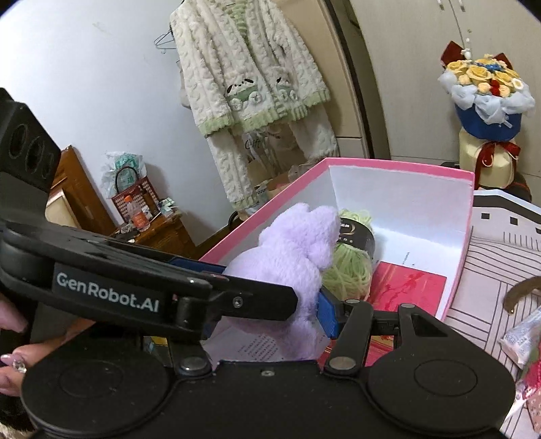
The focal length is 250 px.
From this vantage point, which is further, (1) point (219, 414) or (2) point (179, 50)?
(2) point (179, 50)

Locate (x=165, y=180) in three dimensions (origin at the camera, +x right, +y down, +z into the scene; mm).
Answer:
(-586, -311, 1346)

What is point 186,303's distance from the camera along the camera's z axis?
0.232ft

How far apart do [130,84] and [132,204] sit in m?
0.683

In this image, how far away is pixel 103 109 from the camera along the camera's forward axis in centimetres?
100.2

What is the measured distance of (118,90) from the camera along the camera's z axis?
100.9cm

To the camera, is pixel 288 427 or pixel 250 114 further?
pixel 250 114

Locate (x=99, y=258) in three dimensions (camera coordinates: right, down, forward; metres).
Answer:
(-0.049, 0.007, 0.062)

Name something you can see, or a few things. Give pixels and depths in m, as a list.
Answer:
- red packet [405, 286]: 0.249 m

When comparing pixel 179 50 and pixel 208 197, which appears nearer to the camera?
pixel 179 50

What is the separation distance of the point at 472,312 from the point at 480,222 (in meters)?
0.171

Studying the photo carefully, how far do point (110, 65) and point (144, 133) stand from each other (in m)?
0.475

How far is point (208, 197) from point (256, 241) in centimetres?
133.9

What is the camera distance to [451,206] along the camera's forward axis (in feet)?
0.761

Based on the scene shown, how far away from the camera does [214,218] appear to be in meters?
1.615

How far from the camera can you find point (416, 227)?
0.947 ft

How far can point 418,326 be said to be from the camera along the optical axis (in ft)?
0.249

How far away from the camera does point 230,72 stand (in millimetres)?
748
